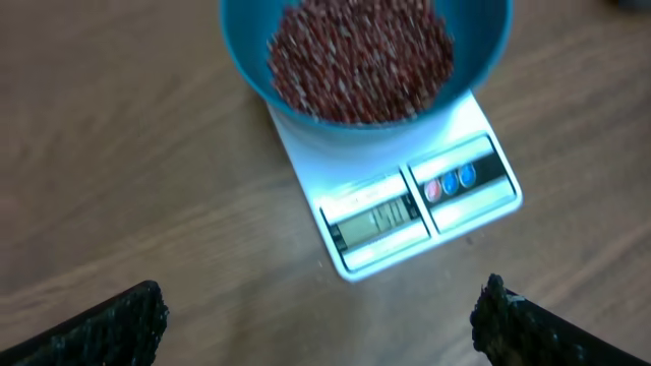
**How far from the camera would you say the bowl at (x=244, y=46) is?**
Somewhere near 21.0 cm.

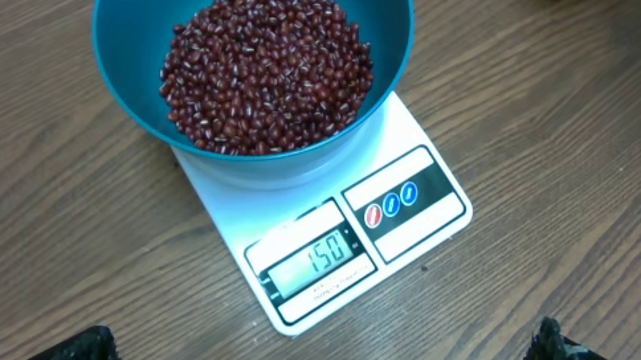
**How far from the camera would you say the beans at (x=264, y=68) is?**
Somewhere near 27.4 cm.

